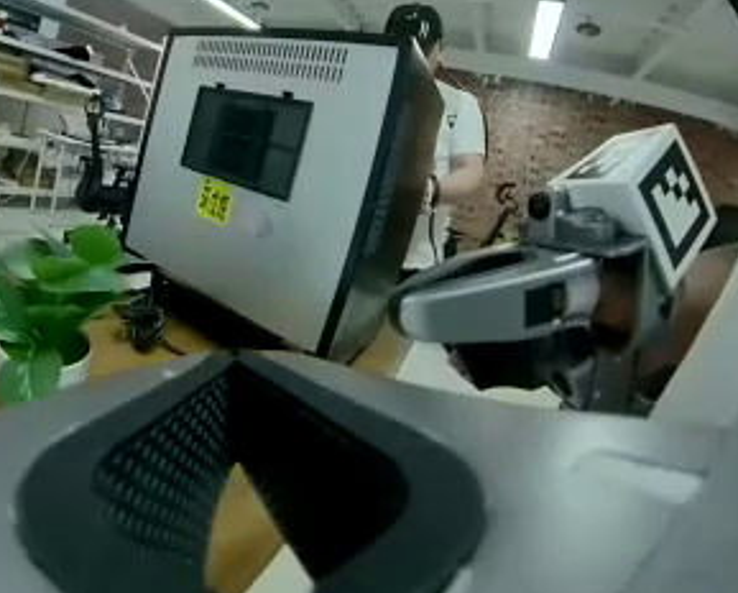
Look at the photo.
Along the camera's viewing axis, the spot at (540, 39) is 2.954 metres out.
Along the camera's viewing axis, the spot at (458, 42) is 3.995 metres out.
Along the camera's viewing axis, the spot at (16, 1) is 1.502 metres out.
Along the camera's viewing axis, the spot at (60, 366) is 0.254 metres out.
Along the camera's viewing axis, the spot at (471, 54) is 3.840 metres out.
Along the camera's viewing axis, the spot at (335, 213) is 0.467 metres out.
